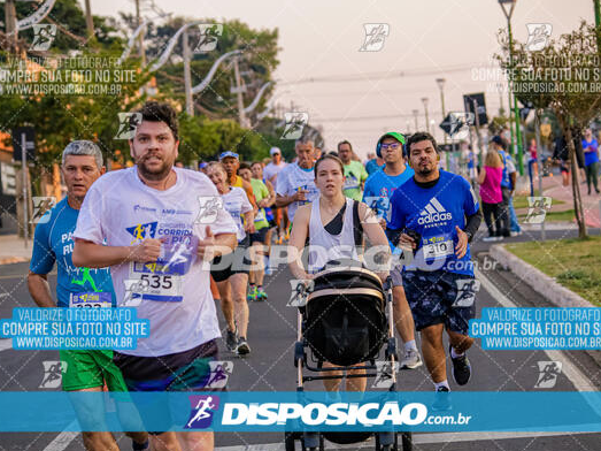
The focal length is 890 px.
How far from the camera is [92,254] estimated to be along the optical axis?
4087mm

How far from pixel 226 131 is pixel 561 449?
54.0 metres

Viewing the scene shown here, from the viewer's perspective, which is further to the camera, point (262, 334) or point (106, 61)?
point (106, 61)

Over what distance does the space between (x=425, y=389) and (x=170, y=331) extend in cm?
355

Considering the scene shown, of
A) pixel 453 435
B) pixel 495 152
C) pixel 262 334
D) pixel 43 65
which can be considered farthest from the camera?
pixel 43 65

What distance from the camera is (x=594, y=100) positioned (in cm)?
1515

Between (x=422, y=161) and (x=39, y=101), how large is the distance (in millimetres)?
25697

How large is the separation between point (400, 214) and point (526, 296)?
5.49m

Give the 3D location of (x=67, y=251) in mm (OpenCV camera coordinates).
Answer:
(-1349, 150, 5146)

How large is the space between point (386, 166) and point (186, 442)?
536cm

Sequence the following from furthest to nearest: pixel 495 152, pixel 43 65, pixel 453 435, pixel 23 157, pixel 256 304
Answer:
pixel 43 65, pixel 23 157, pixel 495 152, pixel 256 304, pixel 453 435

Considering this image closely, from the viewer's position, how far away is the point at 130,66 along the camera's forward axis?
31074mm

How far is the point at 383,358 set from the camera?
28.4ft

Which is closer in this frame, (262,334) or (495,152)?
(262,334)

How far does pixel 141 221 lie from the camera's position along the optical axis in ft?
13.7

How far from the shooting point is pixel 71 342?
15.7 feet

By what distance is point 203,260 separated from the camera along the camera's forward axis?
4.22 metres

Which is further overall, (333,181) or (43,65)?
(43,65)

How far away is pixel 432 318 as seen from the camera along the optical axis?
661 centimetres

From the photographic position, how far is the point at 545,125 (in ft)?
98.7

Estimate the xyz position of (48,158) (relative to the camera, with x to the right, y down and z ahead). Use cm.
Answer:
(-867, -232, 3067)

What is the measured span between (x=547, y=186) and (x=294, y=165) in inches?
1371

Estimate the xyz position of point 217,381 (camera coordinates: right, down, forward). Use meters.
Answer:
(-0.40, 0.74, 4.24)
